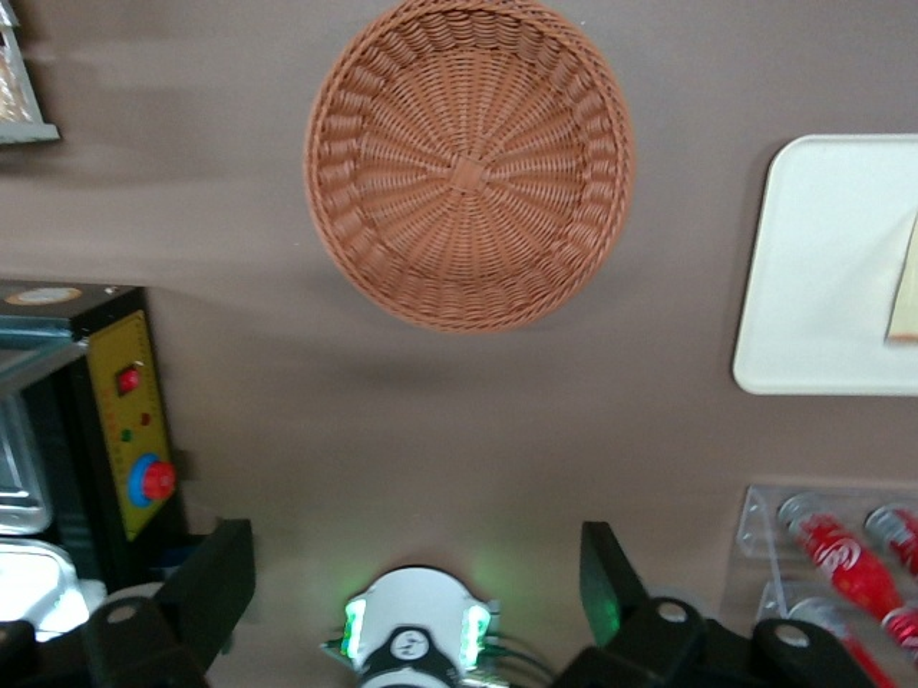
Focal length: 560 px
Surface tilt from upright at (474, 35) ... 33 degrees
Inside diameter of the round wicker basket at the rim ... 274 millimeters
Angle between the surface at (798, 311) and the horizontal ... 0 degrees
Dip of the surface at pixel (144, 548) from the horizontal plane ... 86 degrees
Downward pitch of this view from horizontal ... 69 degrees
